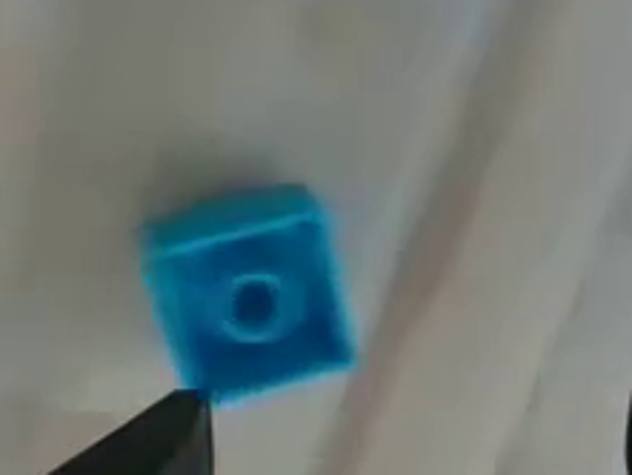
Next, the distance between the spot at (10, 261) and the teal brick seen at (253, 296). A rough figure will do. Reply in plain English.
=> That's roughly 48 millimetres.
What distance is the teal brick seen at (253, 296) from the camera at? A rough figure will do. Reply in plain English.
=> 167 millimetres, roughly.
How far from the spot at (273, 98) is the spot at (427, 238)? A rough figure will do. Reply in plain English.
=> 44 millimetres or so.
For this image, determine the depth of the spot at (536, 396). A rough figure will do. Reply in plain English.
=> 211 millimetres or so.
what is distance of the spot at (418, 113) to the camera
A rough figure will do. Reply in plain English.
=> I'd estimate 185 millimetres.
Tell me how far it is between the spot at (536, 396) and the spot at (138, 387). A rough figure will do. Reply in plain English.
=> Straight line: 89 millimetres.
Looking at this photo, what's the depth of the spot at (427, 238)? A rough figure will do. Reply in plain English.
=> Roughly 194 millimetres from the viewpoint.
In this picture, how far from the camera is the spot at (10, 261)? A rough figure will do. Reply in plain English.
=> Its depth is about 178 millimetres.
